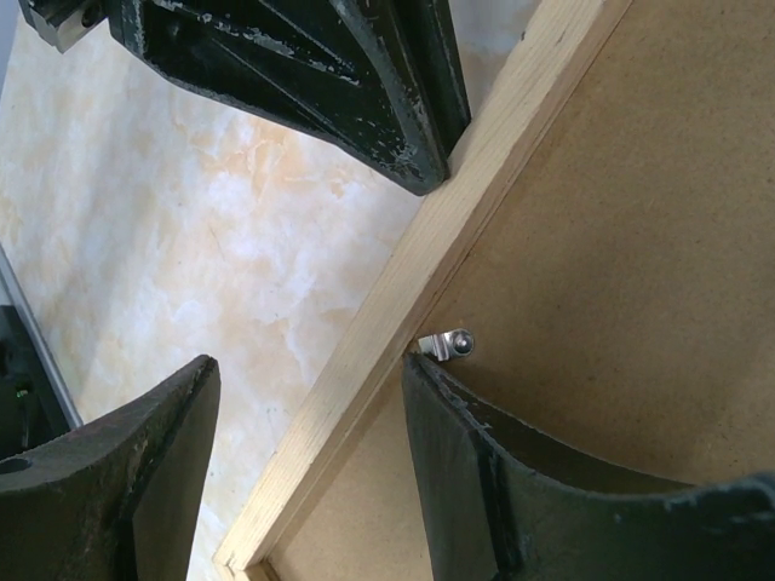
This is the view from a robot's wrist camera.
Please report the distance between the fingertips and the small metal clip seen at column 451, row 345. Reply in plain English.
The small metal clip seen at column 451, row 345 is 0.039 m away.

